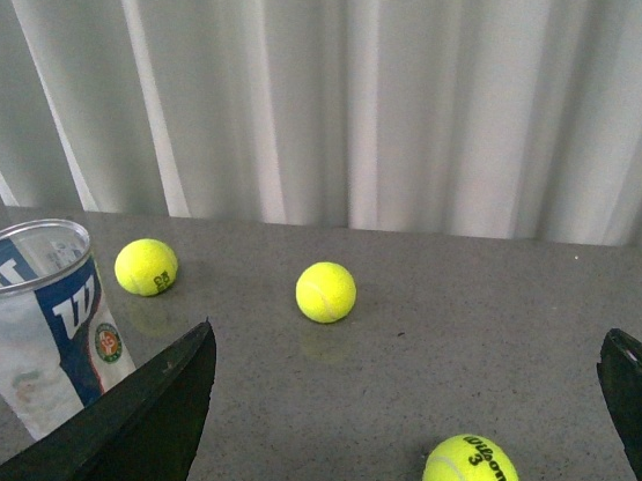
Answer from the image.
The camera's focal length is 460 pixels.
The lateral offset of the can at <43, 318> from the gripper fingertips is 18 cm to the left.
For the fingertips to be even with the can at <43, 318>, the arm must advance 11 cm.
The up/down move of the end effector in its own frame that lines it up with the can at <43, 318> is 9 cm down.
